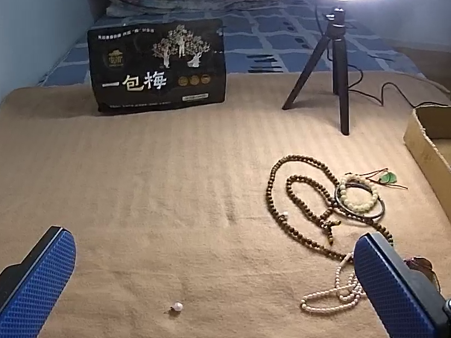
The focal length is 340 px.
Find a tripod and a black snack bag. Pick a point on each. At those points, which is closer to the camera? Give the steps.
Tripod: at (335, 29), depth ~ 49.5 cm
Black snack bag: at (144, 66), depth ~ 56.1 cm
Depths: 49.5 < 56.1
Answer: tripod
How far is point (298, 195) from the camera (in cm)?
41.8
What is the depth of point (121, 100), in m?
0.571
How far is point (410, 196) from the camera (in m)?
0.398
